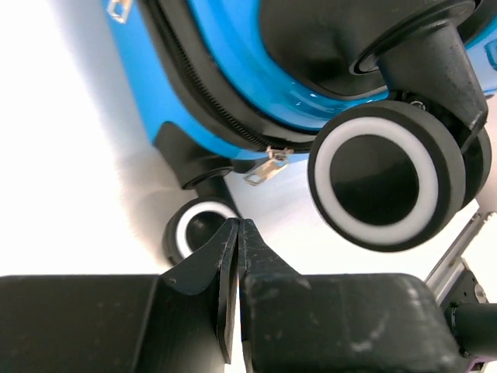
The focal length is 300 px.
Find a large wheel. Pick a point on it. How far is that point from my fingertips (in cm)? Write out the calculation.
Where the fingertips would meet: at (234, 222), depth ≈ 14.9 cm
Large wheel: at (387, 174), depth ≈ 10.2 cm
Forward = object depth - fingertip depth = 10.2 - 14.9 = -4.7 cm
Right of the fingertips ≈ 5.4 cm
Down from the fingertips ≈ -2.2 cm
Total distance = √(forward² + right² + down²) = √((-4.7)² + 5.4² + (-2.2)²) = 7.5 cm
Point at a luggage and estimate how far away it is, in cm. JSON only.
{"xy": [375, 88], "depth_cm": 13.5}
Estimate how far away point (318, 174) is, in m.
0.120
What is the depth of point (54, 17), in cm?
23.9
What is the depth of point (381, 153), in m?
0.100
